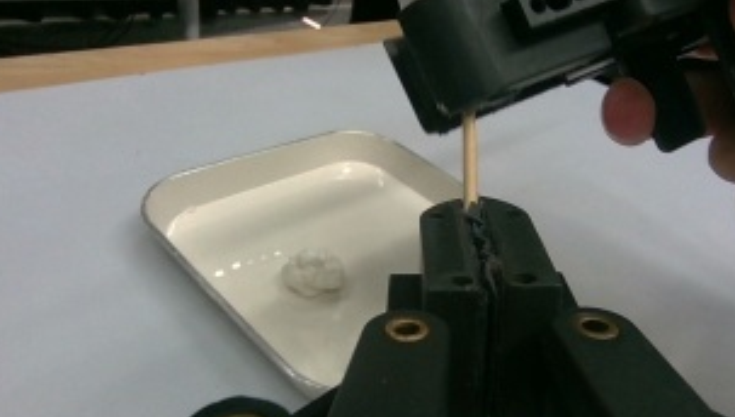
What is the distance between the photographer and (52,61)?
42.2 cm

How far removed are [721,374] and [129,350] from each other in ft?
0.840

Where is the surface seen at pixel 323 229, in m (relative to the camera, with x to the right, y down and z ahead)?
(-0.021, 0.011, 0.271)

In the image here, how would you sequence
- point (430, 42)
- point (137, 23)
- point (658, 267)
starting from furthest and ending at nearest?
point (137, 23), point (658, 267), point (430, 42)

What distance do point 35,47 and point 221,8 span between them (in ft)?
2.306

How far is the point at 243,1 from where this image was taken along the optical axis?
7.423ft

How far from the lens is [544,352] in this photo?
0.074 meters

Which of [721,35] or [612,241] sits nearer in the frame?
[721,35]

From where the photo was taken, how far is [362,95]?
41.5 cm

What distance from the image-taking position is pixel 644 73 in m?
0.141

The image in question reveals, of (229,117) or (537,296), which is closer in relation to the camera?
(537,296)

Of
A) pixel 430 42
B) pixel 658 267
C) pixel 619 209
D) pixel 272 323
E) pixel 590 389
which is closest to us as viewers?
pixel 590 389

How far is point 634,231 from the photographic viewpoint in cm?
31.9

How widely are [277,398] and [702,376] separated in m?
0.190

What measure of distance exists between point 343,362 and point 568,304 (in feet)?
0.456

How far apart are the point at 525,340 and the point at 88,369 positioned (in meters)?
0.169

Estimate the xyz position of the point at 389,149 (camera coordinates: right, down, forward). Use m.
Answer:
(0.014, -0.036, 0.321)

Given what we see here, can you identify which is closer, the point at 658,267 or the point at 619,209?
the point at 658,267

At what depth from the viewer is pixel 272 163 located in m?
0.293

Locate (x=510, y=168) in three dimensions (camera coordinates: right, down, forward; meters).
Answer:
(0.100, -0.028, 0.359)

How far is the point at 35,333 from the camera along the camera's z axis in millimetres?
200

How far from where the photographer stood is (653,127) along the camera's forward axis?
0.467ft

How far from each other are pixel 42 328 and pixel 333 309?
107 mm
